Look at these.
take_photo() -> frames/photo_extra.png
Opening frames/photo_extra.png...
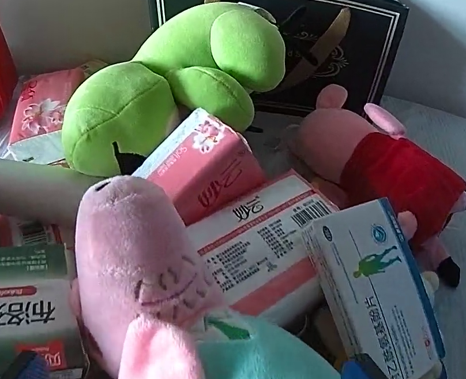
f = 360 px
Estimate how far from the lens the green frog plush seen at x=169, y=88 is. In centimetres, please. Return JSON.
{"estimate_cm": 24.9}
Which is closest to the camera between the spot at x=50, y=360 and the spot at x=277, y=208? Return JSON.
{"estimate": "spot at x=50, y=360"}
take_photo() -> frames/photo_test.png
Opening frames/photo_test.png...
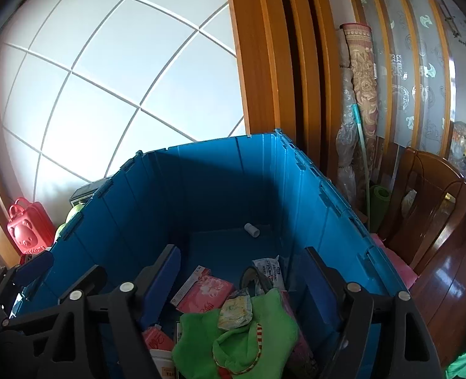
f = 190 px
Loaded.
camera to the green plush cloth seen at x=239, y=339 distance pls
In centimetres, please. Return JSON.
{"estimate_cm": 22.5}
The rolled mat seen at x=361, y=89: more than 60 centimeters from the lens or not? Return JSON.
{"estimate": true}
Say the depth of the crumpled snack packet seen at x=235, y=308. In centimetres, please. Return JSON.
{"estimate_cm": 28.5}
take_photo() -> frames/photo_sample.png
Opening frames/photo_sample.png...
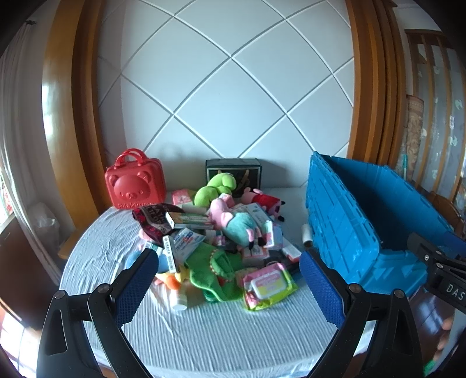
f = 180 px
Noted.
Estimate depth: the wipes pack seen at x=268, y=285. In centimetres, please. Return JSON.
{"estimate_cm": 43.8}
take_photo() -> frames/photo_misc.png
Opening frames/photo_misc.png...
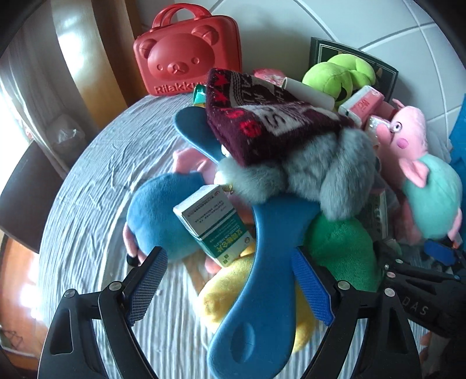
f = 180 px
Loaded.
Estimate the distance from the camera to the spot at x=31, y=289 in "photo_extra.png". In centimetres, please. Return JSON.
{"estimate_cm": 16.4}
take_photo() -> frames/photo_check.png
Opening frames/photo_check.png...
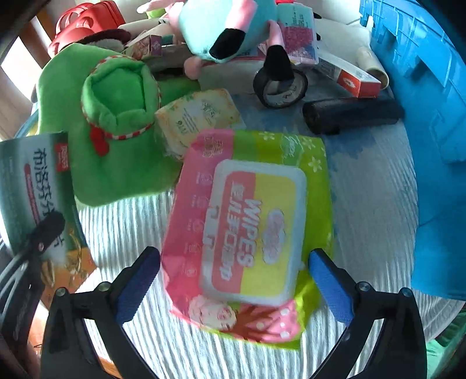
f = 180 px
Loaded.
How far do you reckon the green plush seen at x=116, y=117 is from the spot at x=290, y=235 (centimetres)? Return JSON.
{"estimate_cm": 17.5}
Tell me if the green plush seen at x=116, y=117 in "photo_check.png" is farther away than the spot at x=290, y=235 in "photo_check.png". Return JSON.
{"estimate": true}
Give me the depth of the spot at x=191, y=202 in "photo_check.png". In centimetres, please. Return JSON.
{"estimate_cm": 11.9}
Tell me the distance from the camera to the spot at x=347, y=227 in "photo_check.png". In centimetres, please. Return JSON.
{"estimate_cm": 13.7}
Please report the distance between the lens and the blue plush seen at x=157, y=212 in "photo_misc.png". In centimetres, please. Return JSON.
{"estimate_cm": 15.2}
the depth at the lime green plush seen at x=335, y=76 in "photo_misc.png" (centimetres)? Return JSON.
{"estimate_cm": 22.7}
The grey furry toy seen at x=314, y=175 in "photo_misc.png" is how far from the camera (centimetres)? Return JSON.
{"estimate_cm": 12.1}
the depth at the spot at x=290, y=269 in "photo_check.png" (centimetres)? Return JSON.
{"estimate_cm": 10.1}
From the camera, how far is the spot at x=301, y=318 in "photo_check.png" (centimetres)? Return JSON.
{"estimate_cm": 9.2}
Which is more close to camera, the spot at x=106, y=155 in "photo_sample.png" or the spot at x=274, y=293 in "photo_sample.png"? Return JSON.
{"estimate": "spot at x=274, y=293 in \"photo_sample.png\""}
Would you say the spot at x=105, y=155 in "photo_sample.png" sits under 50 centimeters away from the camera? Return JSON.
{"estimate": false}
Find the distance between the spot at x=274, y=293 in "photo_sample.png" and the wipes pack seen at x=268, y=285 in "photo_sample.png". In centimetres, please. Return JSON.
{"estimate_cm": 2.8}
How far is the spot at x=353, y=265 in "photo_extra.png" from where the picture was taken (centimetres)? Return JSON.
{"estimate_cm": 19.9}
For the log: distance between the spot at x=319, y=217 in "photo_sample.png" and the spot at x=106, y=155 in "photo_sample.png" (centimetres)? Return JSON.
{"estimate_cm": 111.0}
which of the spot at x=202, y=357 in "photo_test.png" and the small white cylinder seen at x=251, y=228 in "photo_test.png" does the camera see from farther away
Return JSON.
{"estimate": "small white cylinder seen at x=251, y=228 in \"photo_test.png\""}
